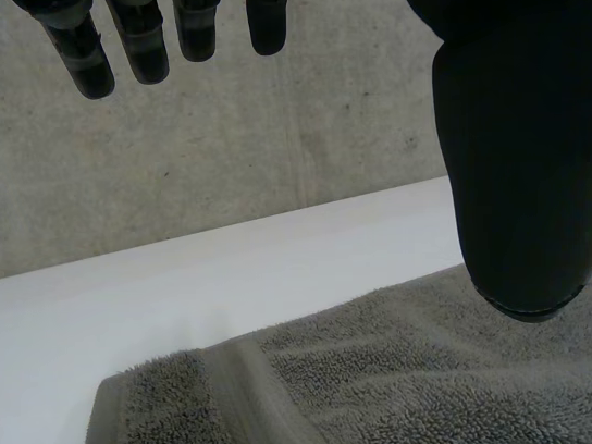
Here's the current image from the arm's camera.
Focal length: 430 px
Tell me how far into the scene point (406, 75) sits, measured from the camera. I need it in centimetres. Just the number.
73.1
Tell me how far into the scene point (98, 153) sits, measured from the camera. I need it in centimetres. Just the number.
61.0
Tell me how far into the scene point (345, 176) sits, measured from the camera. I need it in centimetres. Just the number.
73.7
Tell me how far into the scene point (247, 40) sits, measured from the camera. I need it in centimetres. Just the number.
63.9
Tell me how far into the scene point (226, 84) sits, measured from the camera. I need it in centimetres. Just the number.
64.5
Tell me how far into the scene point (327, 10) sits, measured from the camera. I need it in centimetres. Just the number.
66.7
